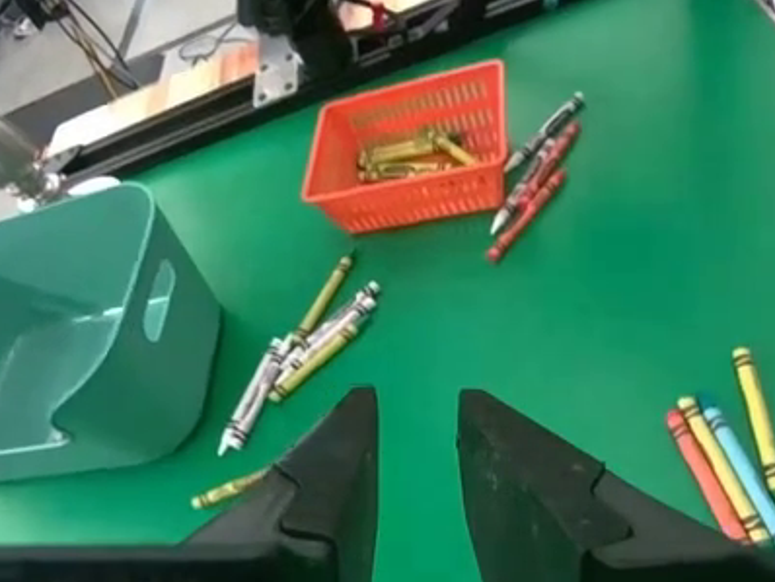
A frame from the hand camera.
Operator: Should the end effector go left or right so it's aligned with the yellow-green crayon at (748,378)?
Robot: Right
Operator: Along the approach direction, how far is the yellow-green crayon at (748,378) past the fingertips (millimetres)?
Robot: 198 mm
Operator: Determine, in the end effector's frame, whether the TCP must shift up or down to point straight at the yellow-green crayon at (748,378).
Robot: Down
